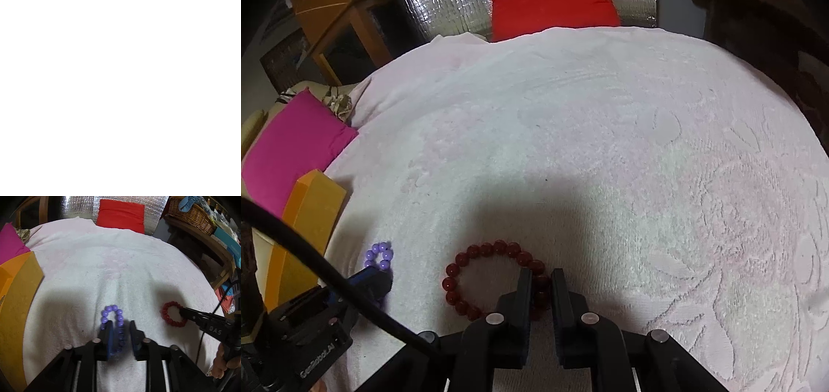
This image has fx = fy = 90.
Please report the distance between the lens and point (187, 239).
62.7 centimetres.
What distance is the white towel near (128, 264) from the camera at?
21.3 centimetres.
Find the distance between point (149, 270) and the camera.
21.5 centimetres.
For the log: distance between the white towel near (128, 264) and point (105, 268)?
6.0 centimetres.
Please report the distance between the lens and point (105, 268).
19.0 centimetres.
